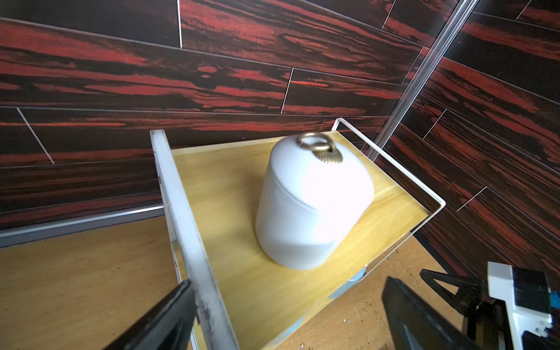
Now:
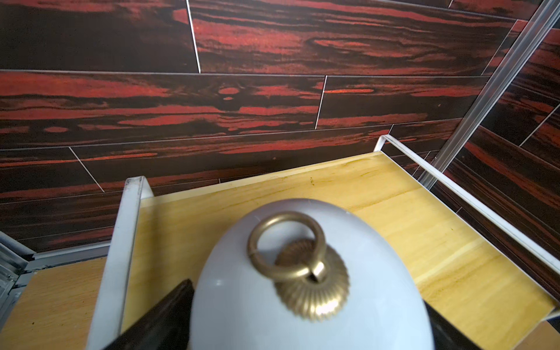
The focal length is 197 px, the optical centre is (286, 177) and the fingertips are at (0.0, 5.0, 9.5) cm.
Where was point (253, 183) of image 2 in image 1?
[247, 145]
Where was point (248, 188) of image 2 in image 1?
[244, 148]
